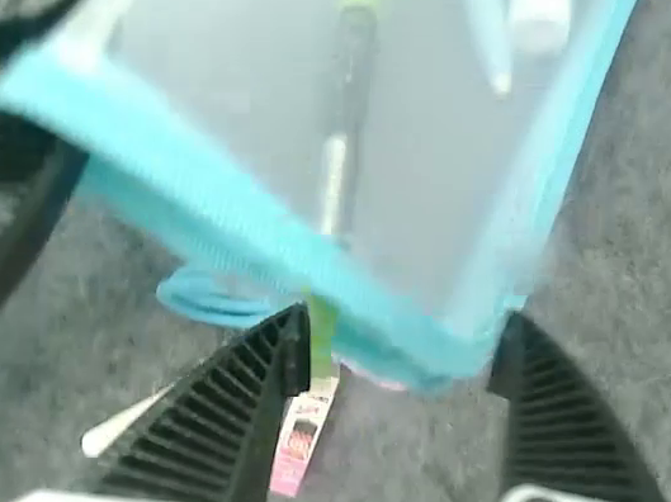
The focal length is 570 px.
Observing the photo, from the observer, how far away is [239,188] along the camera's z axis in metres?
0.119

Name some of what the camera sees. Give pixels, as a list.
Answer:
- pouch (263,71)

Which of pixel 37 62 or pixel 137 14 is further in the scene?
pixel 137 14

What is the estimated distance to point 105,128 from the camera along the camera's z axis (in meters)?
0.112

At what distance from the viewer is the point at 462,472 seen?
26.7 cm

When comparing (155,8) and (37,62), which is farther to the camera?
(155,8)

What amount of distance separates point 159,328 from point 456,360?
15.2 cm

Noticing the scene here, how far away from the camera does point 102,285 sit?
0.245 metres

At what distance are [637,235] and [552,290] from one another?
1.74 inches

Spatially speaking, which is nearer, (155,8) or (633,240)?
(155,8)

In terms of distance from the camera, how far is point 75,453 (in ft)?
0.861

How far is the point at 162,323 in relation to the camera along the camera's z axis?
9.82 inches

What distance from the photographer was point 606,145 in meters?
0.237

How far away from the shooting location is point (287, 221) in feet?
0.402

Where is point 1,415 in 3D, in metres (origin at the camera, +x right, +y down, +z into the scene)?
(-0.144, 0.071, 0.257)

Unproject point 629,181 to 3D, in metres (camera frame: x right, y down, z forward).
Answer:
(0.127, -0.030, 0.241)

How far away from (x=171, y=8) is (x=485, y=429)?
0.217 meters

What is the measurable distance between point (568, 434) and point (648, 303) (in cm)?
19.2
